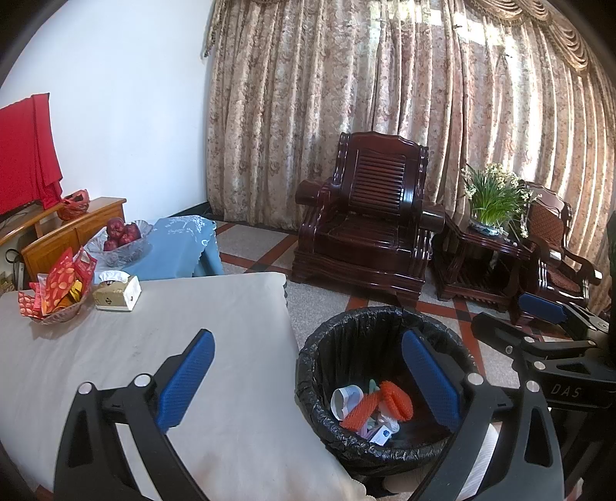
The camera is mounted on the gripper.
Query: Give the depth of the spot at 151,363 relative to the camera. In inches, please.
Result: 13.3 inches
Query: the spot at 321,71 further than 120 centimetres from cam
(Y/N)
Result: Y
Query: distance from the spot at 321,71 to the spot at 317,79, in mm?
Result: 94 millimetres
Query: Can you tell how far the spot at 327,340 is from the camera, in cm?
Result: 42.5 centimetres
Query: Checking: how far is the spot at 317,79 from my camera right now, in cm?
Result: 154.9 centimetres
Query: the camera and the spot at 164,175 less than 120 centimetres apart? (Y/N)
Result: N
